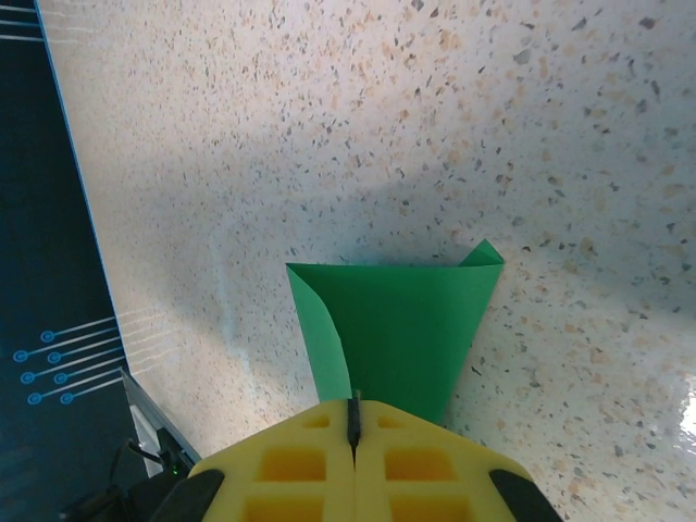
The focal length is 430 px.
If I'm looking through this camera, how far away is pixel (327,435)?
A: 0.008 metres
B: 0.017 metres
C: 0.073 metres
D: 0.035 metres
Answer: C
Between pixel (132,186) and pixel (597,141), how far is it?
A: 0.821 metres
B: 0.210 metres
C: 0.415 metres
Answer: C
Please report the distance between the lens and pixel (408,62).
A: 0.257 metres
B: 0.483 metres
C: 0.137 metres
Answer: C
